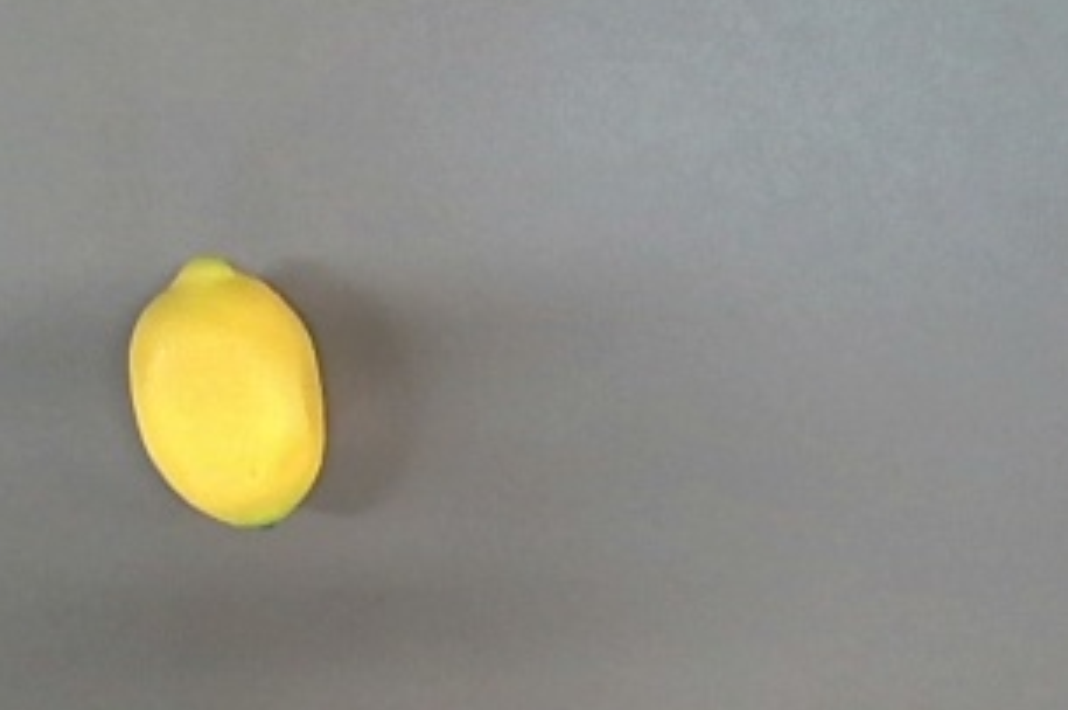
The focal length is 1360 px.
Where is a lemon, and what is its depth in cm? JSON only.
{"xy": [229, 414], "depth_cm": 43.6}
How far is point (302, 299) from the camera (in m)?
0.483
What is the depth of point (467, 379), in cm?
48.9
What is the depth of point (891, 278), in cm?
47.7
